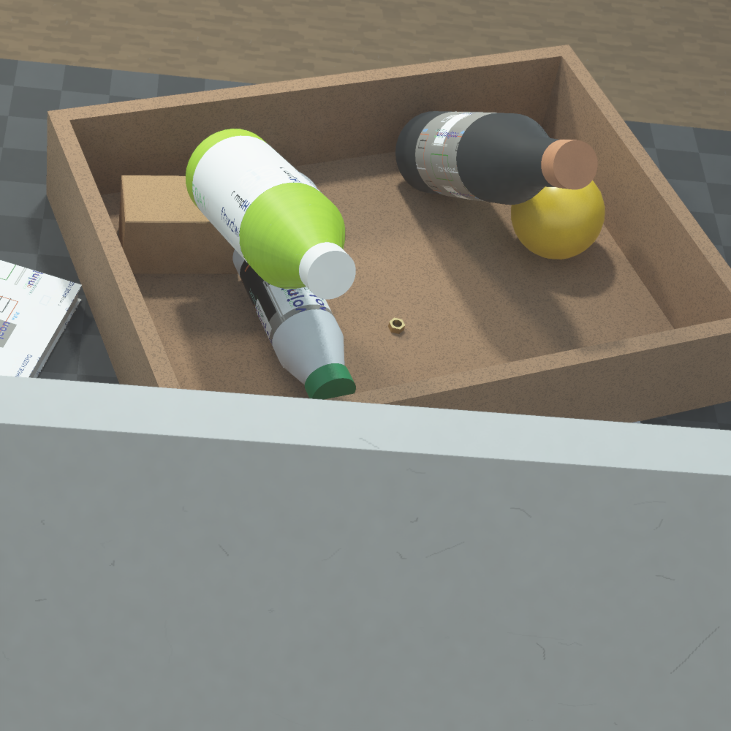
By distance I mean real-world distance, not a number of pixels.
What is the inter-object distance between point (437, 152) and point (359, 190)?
9.9 centimetres

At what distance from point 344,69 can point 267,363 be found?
4.313ft

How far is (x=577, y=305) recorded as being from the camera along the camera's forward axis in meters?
1.180

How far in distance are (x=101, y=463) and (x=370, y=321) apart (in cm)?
60.5

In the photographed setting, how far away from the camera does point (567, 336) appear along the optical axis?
3.795ft

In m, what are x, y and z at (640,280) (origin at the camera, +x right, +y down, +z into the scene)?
(0.198, -0.061, 1.207)

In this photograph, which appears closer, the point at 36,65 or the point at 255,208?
the point at 255,208

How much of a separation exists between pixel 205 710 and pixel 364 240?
0.583 meters

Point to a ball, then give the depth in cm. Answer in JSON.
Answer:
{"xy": [559, 221], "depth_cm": 116.1}

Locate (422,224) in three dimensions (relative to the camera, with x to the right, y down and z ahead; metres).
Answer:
(0.041, -0.102, 1.213)

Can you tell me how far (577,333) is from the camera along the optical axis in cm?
116.0

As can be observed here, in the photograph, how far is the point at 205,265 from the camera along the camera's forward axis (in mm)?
1138

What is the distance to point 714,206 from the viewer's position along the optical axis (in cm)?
128.1

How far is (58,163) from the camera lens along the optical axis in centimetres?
112.4

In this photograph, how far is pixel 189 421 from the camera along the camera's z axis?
0.539 meters

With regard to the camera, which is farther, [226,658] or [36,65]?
[36,65]

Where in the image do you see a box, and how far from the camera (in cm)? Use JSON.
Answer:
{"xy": [169, 229], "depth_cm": 110.9}

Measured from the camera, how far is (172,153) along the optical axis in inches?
46.44

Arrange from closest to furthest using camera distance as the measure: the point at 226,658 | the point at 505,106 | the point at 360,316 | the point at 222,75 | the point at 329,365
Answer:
the point at 226,658 < the point at 329,365 < the point at 360,316 < the point at 505,106 < the point at 222,75
